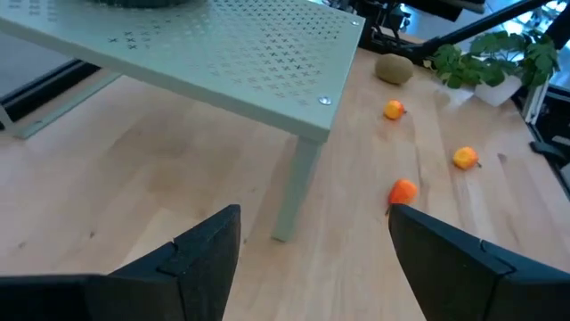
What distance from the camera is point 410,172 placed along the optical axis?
1.310 ft

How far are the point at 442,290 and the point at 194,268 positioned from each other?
64mm

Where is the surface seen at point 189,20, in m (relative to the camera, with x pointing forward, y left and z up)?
(0.246, 0.084, 0.122)

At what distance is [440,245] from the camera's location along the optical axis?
7.6 cm

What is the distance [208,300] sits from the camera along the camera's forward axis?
0.248 ft

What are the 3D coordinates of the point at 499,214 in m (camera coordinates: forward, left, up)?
(0.375, -0.278, -0.067)

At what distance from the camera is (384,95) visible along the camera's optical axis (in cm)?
53.0

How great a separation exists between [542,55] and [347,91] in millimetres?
337

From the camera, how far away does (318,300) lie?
0.849 ft

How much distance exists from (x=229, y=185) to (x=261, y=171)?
44 millimetres

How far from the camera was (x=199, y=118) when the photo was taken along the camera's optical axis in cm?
39.4

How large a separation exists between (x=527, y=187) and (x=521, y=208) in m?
0.055

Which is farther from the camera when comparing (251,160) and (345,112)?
(345,112)

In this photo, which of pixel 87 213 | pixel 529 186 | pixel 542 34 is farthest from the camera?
pixel 542 34

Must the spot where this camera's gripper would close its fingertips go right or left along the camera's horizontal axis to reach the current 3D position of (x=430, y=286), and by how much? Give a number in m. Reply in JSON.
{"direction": "right", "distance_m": 0.030}

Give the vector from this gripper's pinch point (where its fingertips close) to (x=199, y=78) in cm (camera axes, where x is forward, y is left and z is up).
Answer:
(8.2, 6.9, 7.6)

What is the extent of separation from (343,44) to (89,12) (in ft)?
0.705

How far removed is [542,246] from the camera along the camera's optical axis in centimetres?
35.0

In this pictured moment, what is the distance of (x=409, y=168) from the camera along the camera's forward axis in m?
0.403

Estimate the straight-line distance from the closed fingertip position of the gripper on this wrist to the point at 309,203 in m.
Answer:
0.224

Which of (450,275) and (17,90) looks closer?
(450,275)

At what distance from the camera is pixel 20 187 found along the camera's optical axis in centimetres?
27.8

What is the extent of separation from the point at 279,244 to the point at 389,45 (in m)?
0.553

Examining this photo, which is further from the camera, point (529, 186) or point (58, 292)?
point (529, 186)

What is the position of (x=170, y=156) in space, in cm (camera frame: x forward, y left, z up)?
(34.0, 13.8, 0.8)

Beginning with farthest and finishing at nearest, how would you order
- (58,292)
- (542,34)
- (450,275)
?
(542,34) > (450,275) > (58,292)

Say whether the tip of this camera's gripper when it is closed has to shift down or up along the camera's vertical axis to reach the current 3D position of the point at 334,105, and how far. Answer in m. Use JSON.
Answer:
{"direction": "up", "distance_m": 0.059}
